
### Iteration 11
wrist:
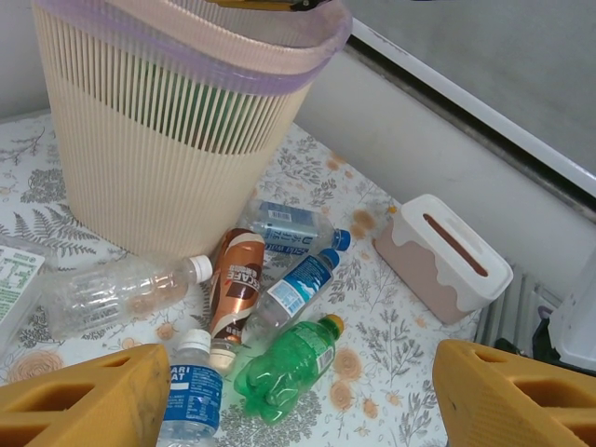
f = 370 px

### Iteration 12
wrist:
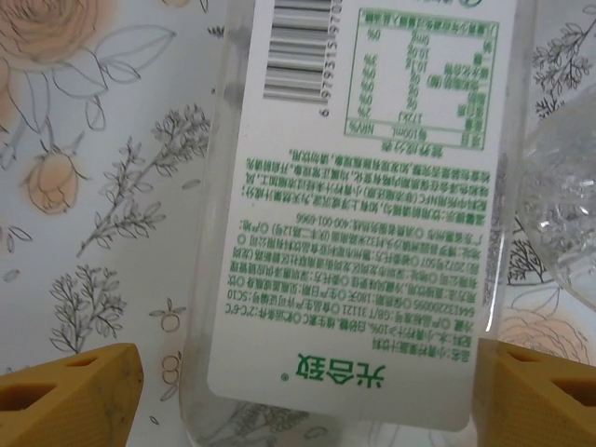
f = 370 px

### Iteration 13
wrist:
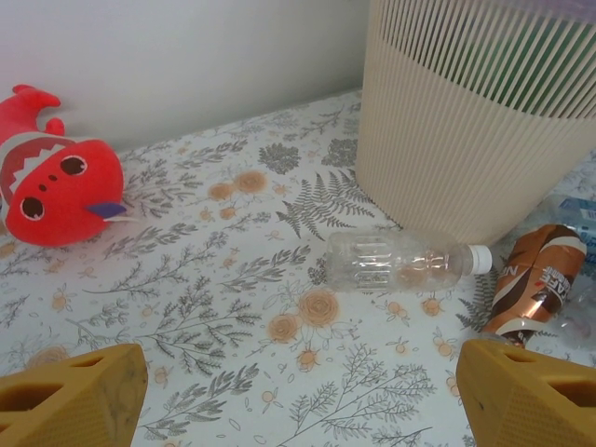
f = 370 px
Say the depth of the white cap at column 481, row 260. 36.3 centimetres
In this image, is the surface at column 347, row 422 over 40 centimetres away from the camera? no
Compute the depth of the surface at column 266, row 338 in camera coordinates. 35.7 centimetres
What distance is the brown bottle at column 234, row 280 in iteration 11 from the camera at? 40.5 centimetres
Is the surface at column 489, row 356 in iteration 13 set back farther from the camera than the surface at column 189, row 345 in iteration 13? no
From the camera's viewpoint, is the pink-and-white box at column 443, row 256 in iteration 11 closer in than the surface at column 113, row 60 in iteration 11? no
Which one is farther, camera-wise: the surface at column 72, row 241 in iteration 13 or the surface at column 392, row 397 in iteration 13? the surface at column 72, row 241 in iteration 13
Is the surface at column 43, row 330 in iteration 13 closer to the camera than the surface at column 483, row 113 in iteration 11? yes
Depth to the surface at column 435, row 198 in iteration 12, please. 7.4 centimetres
